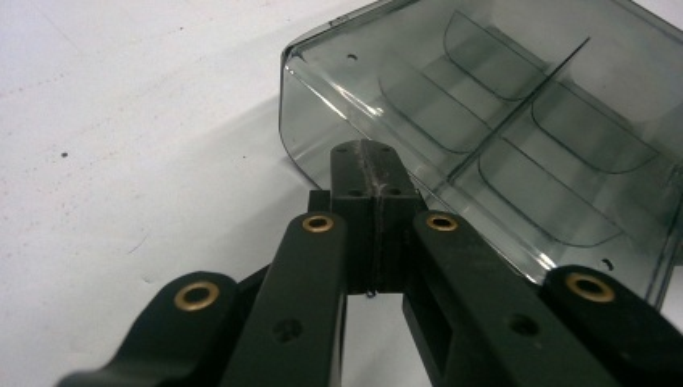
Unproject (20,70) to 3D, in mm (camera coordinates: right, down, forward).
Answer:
(-130, -50, 140)

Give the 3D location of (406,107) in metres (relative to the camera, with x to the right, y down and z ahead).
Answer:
(0.033, -0.044, 0.176)

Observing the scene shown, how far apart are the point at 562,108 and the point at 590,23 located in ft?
0.16

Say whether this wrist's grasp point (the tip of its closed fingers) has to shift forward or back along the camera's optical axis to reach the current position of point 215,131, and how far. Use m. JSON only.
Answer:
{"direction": "forward", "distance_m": 0.037}

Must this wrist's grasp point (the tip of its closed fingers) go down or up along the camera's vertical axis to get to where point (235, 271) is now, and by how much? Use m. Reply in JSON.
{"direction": "down", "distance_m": 0.031}

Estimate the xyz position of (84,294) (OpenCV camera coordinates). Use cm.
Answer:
(-7.8, 3.0, 10.5)

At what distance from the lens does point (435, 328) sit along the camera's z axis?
0.07 m

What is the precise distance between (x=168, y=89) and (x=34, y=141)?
5.1 centimetres

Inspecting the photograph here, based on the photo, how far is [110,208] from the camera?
119mm

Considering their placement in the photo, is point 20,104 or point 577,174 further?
point 577,174

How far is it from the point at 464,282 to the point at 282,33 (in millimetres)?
171

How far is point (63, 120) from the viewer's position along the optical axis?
0.13m

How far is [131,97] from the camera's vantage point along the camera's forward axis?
0.475 ft

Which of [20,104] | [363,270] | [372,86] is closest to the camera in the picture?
[363,270]

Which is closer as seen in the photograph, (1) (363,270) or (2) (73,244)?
(1) (363,270)

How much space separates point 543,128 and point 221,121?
167mm

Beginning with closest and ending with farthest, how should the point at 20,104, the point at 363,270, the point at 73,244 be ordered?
the point at 363,270, the point at 73,244, the point at 20,104

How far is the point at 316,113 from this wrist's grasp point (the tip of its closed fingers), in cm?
2.5

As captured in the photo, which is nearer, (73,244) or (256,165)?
(73,244)

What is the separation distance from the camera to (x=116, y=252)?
0.11 m

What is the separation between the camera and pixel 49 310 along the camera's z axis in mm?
101

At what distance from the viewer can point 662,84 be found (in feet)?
0.62

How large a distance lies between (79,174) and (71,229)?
0.071 ft

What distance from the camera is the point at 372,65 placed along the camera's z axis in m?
0.17

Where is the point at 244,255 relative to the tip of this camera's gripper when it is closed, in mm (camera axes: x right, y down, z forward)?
(-39, 26, 13)

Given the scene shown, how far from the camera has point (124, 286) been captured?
10.8cm
